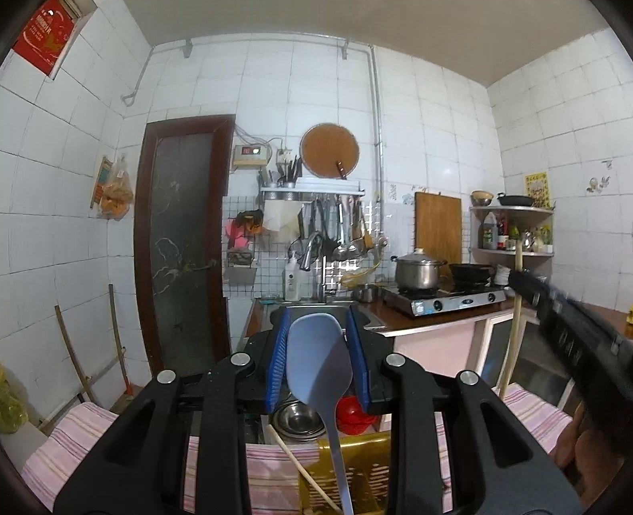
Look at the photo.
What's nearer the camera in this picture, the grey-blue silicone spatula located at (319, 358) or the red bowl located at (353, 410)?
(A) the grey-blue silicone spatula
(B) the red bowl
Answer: (A) the grey-blue silicone spatula
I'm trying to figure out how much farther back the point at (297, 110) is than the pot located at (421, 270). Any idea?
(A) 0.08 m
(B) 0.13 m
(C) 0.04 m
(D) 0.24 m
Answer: (D) 0.24 m
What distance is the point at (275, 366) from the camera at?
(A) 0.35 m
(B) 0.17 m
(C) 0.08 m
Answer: (C) 0.08 m
